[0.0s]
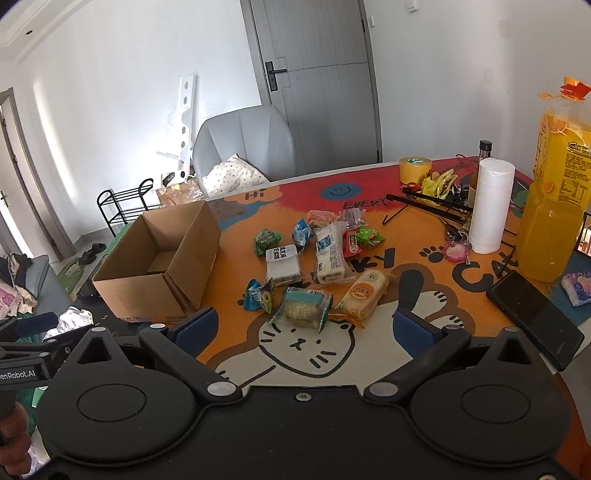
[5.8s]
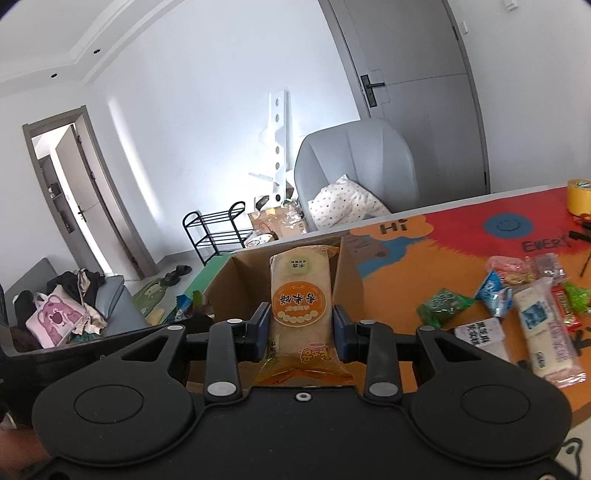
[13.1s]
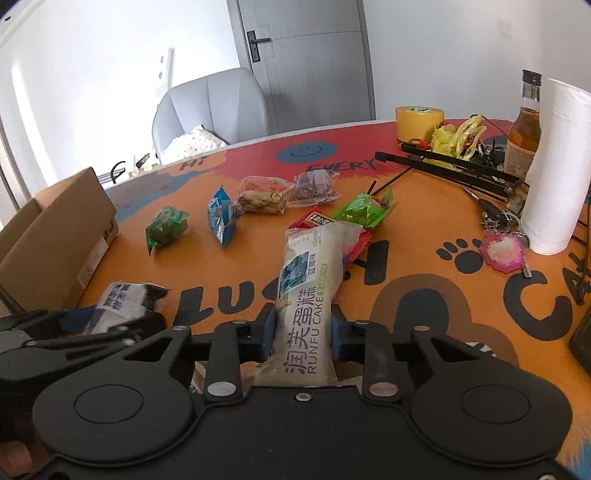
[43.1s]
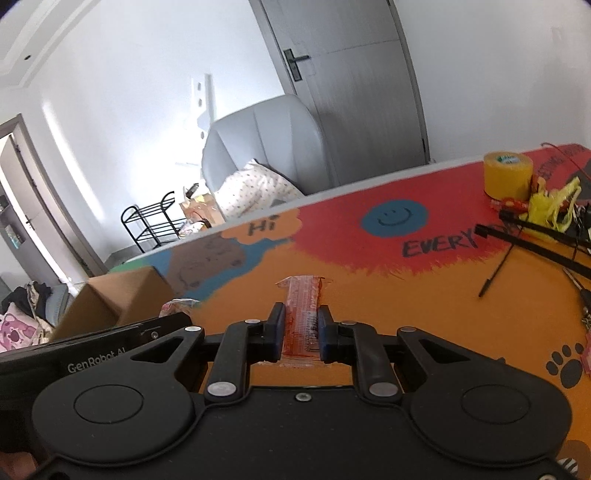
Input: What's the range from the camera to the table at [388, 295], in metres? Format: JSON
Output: {"answer_m": 0.27}
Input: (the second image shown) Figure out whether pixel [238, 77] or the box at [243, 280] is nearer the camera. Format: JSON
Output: {"answer": "box at [243, 280]"}
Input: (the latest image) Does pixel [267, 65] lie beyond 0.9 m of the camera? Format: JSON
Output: {"answer": true}
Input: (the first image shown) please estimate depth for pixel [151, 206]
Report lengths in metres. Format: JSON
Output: {"answer_m": 2.07}
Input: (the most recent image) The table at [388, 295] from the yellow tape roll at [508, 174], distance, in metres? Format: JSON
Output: {"answer_m": 0.24}
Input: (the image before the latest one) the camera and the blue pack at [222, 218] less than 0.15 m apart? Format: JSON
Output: {"answer": false}
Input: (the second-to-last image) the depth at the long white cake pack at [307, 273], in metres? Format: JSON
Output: {"answer_m": 0.14}
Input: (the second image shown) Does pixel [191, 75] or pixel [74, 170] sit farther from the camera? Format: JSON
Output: {"answer": "pixel [74, 170]"}
